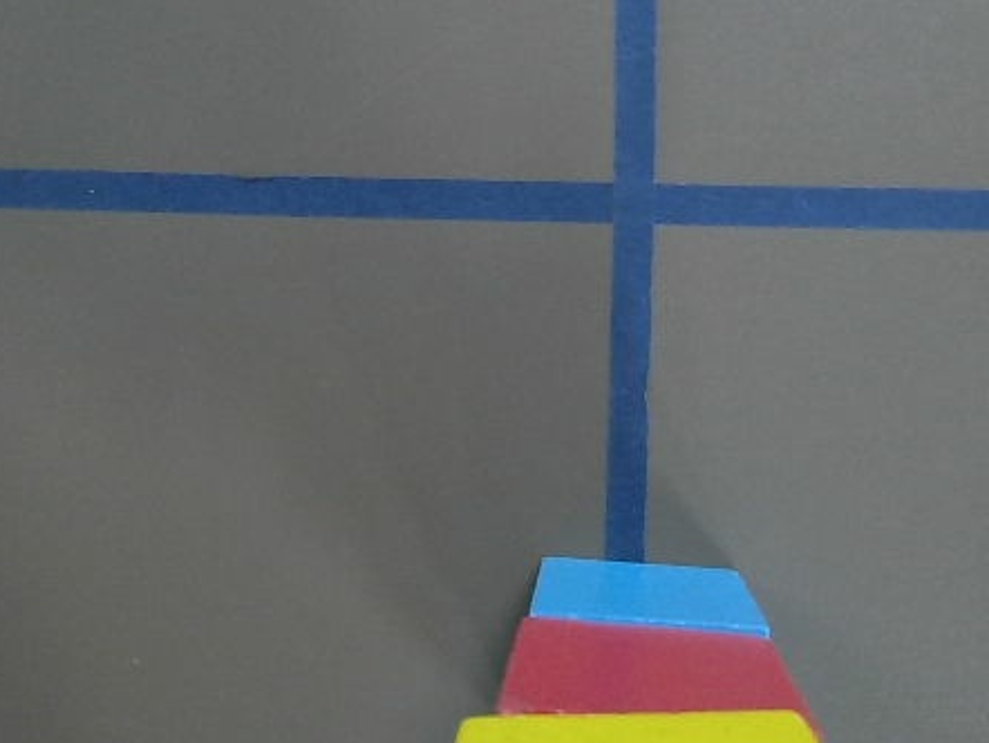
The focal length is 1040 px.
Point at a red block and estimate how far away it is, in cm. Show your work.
Pixel: (571, 668)
Edges: (509, 664), (792, 680)
Span in pixels = √((792 − 509)² + (680 − 664)²) = 283 px
True span ≈ 5.1 cm
Distance = focal length × true span / span in pixels = 1040 × 5.1 / 283 = 18.7 cm
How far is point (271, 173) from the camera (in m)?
0.261
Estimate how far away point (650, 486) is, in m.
0.257
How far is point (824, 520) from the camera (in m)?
0.255
